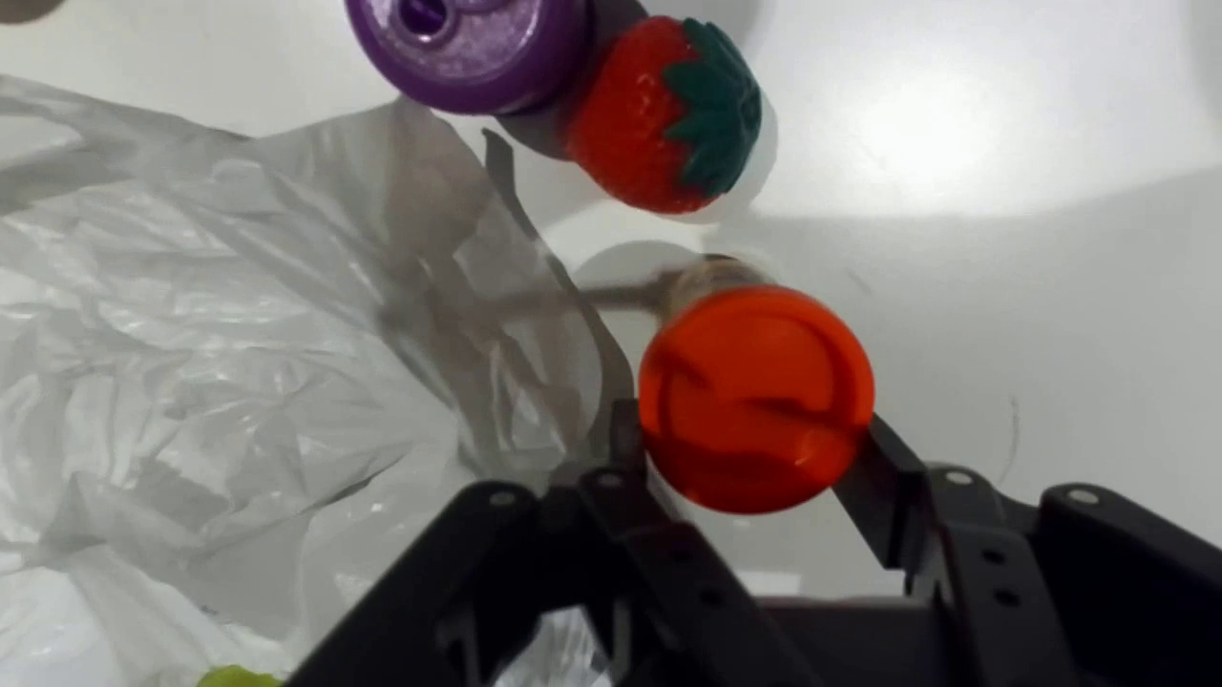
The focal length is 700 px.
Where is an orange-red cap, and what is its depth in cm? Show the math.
Location: (764, 364)
Edges: (708, 509), (793, 290)
Span in pixels = √((793 - 708)² + (509 - 290)²) = 235 px
Real span ≈ 5.0 cm
Distance from the camera = focal length × real span / span in pixels = 700 × 5.0 / 235 = 14.9 cm
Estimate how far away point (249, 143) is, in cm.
18.9
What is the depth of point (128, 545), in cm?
22.5
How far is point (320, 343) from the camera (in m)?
0.200
